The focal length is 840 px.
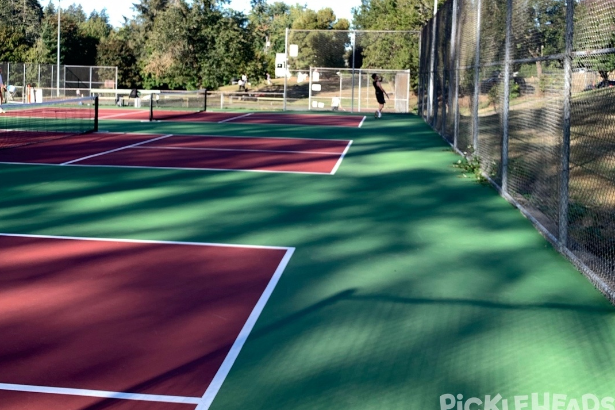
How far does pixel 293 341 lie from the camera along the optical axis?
559 centimetres

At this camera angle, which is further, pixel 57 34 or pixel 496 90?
pixel 57 34

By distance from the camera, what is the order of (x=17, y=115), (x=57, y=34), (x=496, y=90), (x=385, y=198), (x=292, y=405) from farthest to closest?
(x=57, y=34) → (x=17, y=115) → (x=496, y=90) → (x=385, y=198) → (x=292, y=405)

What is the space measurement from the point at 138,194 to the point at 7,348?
6.43 metres

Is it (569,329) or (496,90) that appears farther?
(496,90)

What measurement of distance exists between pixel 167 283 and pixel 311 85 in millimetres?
29531

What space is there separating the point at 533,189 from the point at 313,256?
3.89 meters

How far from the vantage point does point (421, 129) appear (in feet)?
84.3

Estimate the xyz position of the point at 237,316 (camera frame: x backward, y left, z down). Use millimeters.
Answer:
(-6114, 506, 808)

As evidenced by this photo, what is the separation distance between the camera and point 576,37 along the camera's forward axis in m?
8.03

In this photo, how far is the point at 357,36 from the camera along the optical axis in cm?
6521

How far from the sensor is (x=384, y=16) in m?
60.8

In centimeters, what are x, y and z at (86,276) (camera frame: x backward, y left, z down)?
(-721, 189, 61)

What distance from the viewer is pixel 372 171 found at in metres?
14.7

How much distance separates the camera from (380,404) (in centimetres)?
459

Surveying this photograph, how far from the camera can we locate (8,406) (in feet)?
14.7

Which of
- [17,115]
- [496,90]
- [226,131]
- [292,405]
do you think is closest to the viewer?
[292,405]

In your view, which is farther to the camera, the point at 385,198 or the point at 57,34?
the point at 57,34

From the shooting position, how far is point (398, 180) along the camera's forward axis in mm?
13594

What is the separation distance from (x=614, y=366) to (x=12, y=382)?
361 cm

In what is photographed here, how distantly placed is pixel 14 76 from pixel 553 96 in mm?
44111

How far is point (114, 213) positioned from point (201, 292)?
12.6 feet

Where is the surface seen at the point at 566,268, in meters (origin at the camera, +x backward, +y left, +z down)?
(-7.70, -2.36, 0.58)
